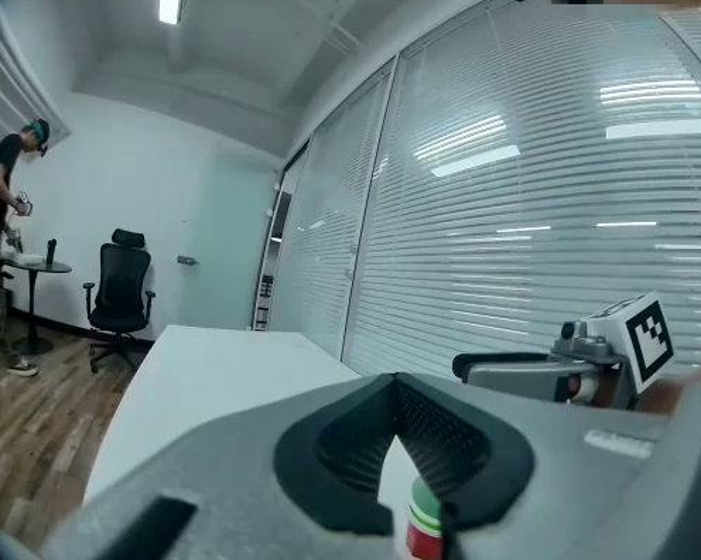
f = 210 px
(1) So how far away from us is the spot at pixel 491,126 in this picture?
(1) 12.0 in
(2) 17.4 in
(3) 25.3 in
Solution: (2)
(2) By how much does the camera's distance to the spot at pixel 277,212 exceed its distance to the spot at pixel 403,236?
(1) 169.4 in
(2) 117.1 in
(3) 81.0 in
Solution: (3)
(3) Of the spot at pixel 527,307 and the spot at pixel 238,251, which lies nearer to the camera?
(1) the spot at pixel 527,307
(2) the spot at pixel 238,251
Solution: (1)
(4) How much distance separates the camera from the spot at pixel 325,371?
(1) 26.0 in
(2) 14.5 in
Solution: (1)
(5) Camera distance of the spot at pixel 233,282?
(1) 98.6 in
(2) 278.8 in
(3) 165.8 in
(4) 58.6 in
Solution: (1)
